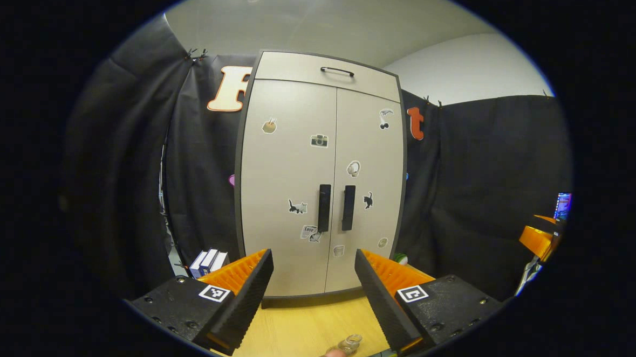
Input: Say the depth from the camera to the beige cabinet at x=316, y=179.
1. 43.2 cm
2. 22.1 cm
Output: 1.
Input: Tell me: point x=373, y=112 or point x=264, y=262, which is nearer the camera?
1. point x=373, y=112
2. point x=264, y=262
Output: 2.
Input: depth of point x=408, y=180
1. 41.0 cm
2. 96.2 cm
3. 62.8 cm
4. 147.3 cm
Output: 2.
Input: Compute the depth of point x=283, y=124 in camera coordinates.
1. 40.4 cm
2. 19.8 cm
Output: 1.
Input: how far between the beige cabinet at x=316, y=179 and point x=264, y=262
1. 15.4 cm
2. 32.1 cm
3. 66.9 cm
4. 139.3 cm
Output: 2.
